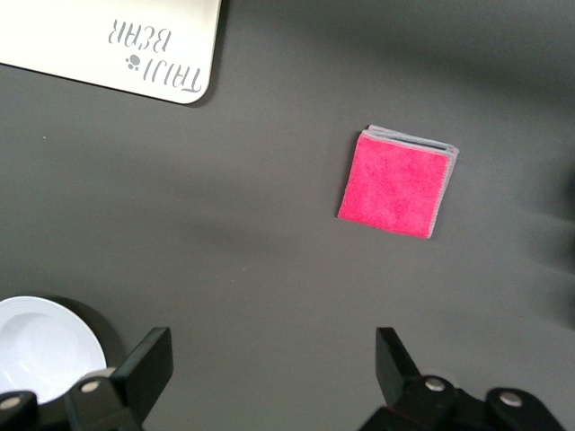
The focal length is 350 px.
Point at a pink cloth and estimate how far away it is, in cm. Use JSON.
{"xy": [400, 174], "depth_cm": 42.9}
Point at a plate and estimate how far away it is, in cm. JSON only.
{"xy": [50, 349], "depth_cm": 56.4}
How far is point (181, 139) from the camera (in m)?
0.467
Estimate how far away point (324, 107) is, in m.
0.435
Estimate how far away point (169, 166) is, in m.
0.477
